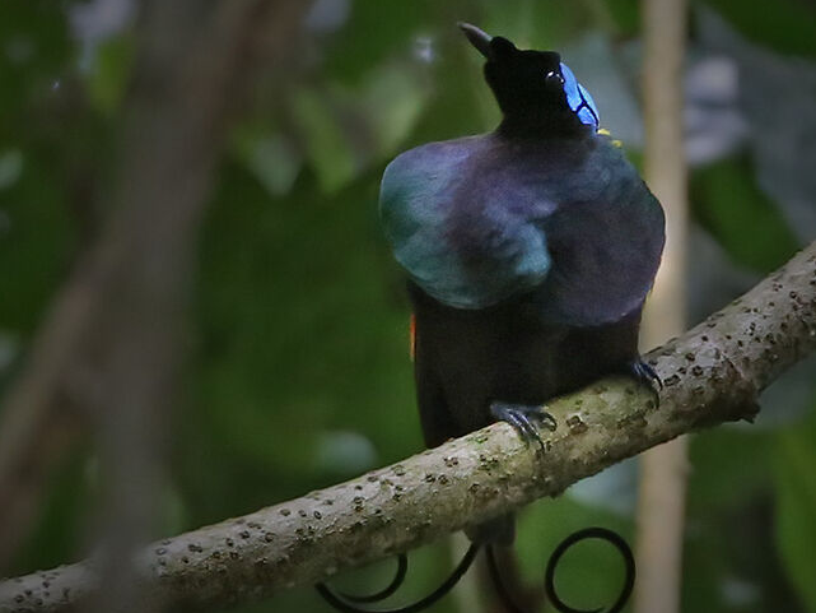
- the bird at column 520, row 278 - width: 2.7 inches
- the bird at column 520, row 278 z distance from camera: 25.6 inches
